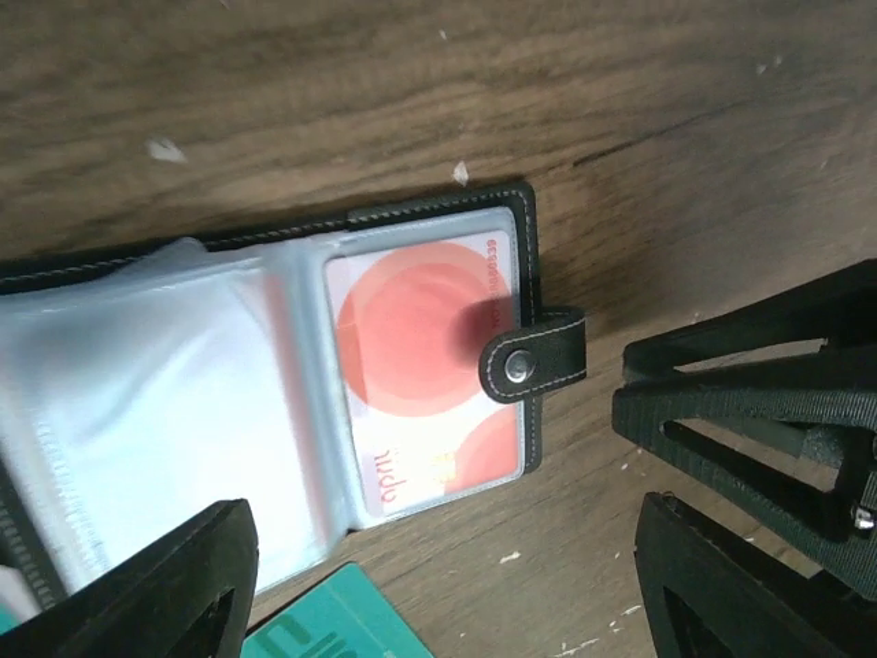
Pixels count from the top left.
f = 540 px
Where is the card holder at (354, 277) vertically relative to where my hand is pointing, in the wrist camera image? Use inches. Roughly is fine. 1 up
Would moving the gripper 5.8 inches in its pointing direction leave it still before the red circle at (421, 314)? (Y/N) N
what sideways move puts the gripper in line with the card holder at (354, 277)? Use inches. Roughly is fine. 1 to the left
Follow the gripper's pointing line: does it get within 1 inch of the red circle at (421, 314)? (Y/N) Y
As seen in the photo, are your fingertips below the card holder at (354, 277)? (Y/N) Y
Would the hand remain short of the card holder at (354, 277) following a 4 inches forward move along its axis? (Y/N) N
